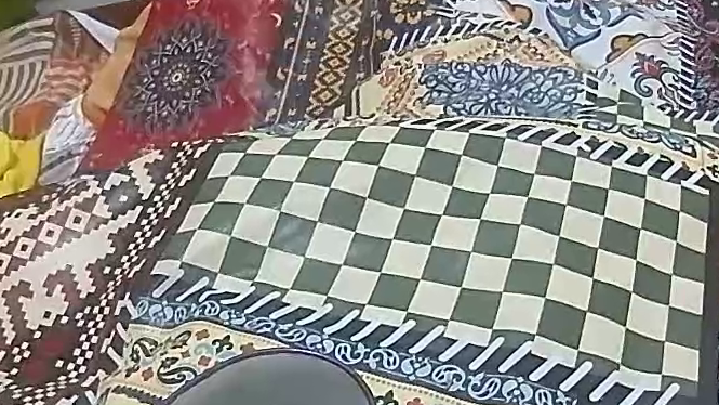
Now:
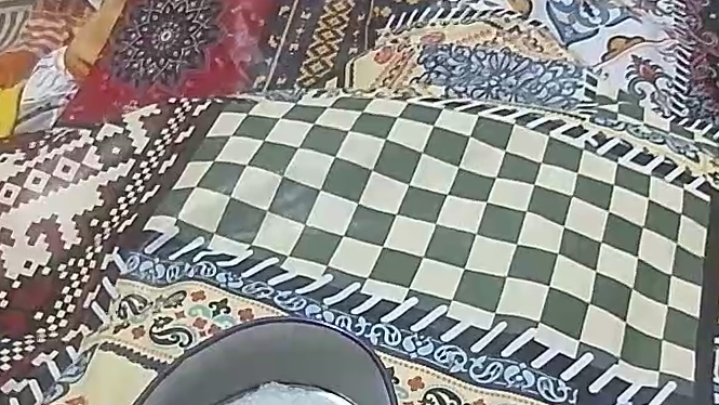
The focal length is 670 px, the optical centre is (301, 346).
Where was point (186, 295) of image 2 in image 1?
[191, 334]
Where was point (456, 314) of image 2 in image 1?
[454, 333]
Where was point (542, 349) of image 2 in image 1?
[539, 361]
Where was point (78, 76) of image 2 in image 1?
[96, 123]
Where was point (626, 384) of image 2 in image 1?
[628, 390]
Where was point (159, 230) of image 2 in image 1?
[165, 273]
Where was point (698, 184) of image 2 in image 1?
[696, 179]
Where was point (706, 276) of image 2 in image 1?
[708, 272]
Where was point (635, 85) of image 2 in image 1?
[641, 82]
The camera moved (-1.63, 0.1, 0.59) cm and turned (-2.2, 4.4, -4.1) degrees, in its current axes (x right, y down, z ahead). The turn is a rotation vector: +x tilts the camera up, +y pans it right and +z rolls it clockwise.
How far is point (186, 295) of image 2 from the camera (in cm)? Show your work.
Match in image 1: (191, 334)
Lens distortion: small
Without the rotation = (191, 334) rotated by (2.2, -4.4, 4.1) degrees = (139, 298)
Parallax in x = 139 - 186 = -47 px
Pixels from centre = 139 - 301 = -162 px
Depth = (focal length * move right - pixels from centre * move ahead) / parallax = (670 * (-1.63) - (-162) * 0.59) / (-47) = (-1092.1 - (-95.58)) / (-47) = -996.52 / (-47) = 21.2 cm
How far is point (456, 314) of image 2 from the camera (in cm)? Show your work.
Match in image 1: (454, 333)
Lens distortion: small
Without the rotation = (454, 333) rotated by (2.2, -4.4, 4.1) degrees = (402, 317)
Parallax in x = 402 - 456 = -54 px
Pixels from centre = 402 - 301 = 101 px
Depth = (focal length * move right - pixels from centre * move ahead) / parallax = (670 * (-1.63) - 101 * 0.59) / (-54) = (-1092.1 - 59.59) / (-54) = -1151.69 / (-54) = 21.3 cm
